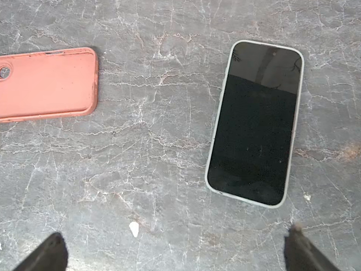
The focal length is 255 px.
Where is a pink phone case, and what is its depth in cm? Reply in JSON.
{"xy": [33, 86], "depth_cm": 29.6}
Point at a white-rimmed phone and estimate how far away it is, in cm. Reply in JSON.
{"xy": [255, 120], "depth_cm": 24.9}
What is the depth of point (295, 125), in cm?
24.3
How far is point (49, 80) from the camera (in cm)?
29.6
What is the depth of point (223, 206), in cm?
24.1
